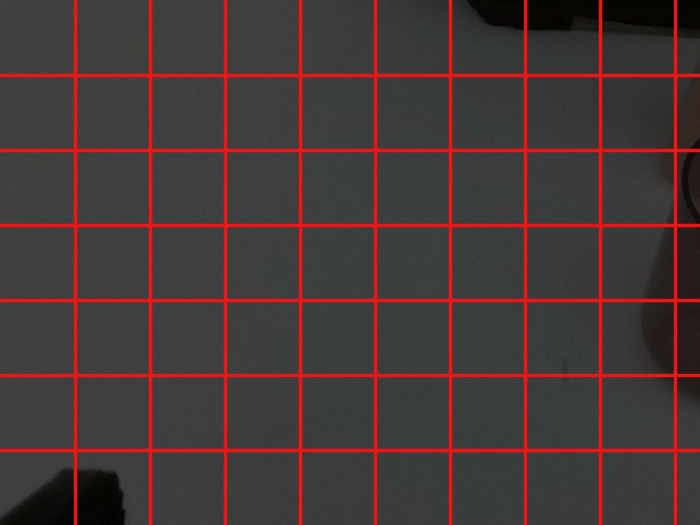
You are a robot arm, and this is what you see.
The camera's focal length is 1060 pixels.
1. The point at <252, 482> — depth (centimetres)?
38.9 cm
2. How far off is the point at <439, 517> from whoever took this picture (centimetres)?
38.0 cm
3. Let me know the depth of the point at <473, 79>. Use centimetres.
50.2 cm
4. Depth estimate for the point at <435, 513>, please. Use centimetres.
38.1 cm
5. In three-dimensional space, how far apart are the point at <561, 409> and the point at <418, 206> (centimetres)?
11.1 cm
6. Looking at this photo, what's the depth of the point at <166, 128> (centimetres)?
48.5 cm
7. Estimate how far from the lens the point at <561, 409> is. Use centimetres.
40.3 cm
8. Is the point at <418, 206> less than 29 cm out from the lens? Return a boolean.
false
